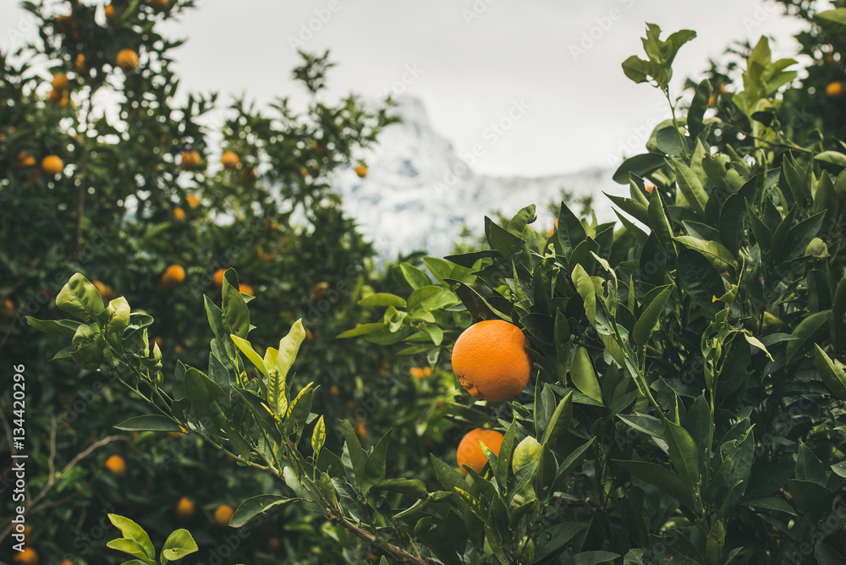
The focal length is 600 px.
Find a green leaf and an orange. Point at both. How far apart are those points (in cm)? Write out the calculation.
Green leaf: at (149, 424), depth ≈ 57.7 cm
Orange: at (491, 360), depth ≈ 57.1 cm
Difference across the image ≈ 33.3 cm
Depth difference = 57.7 - 57.1 = 0.6 cm
Distance = sqrt(difference across the image^2 + depth difference^2) = sqrt(33.3^2 + 0.6^2) = 33.3 cm
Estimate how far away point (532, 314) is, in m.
0.55
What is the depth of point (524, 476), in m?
0.48
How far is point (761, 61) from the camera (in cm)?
80.3
